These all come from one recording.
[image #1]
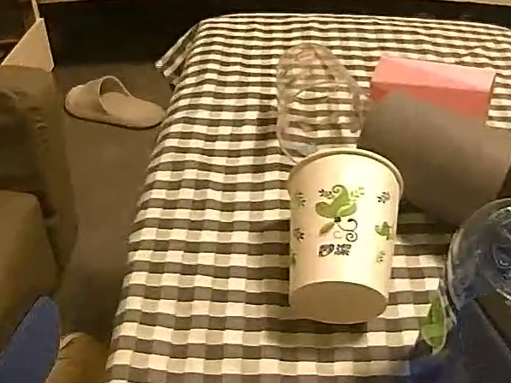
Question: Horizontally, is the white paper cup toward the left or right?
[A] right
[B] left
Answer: A

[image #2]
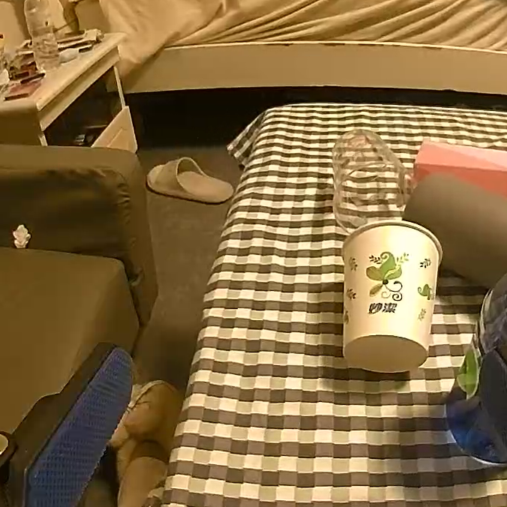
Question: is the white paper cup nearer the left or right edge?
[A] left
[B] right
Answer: B

